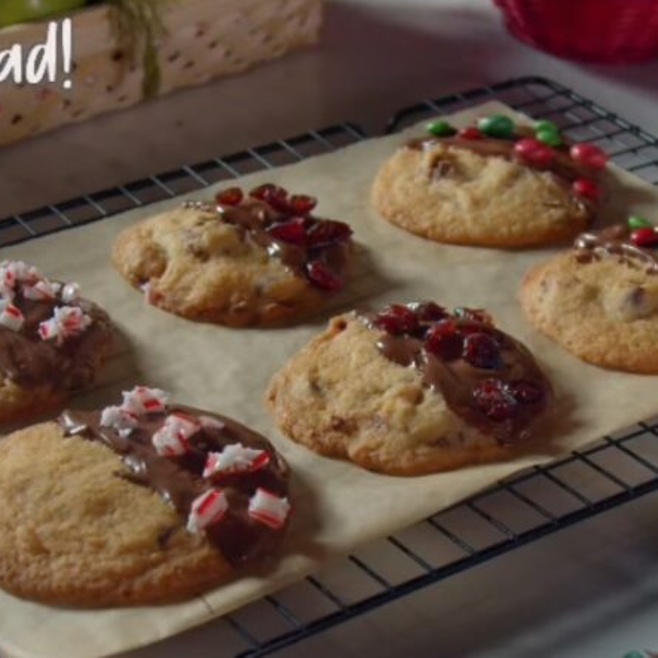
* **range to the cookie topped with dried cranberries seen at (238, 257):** 30.9 inches.
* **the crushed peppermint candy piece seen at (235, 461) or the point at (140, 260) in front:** The crushed peppermint candy piece seen at (235, 461).
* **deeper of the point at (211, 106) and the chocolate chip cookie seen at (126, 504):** The point at (211, 106).
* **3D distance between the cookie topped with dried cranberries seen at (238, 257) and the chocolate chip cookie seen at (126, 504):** 5.4 inches.
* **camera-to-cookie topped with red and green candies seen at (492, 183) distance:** 32.5 inches.
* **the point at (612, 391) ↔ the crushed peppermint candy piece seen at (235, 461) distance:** 5.1 inches.
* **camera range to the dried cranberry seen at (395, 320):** 29.2 inches.
